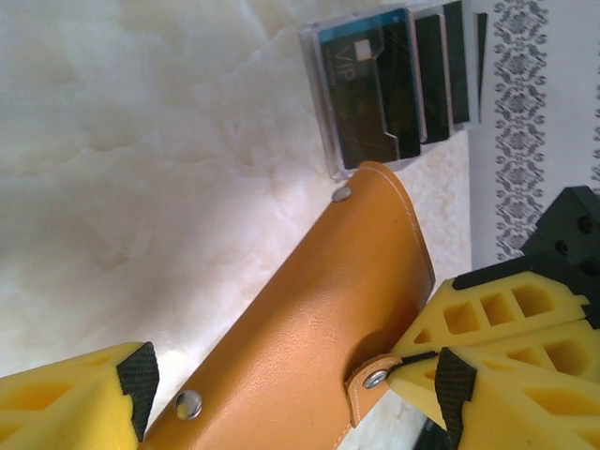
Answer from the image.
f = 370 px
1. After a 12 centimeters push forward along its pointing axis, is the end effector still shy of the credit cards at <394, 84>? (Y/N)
Y
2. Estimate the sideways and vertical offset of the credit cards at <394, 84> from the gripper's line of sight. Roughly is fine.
Move 6 centimeters to the right and 5 centimeters up.
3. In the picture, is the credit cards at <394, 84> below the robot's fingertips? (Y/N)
N.
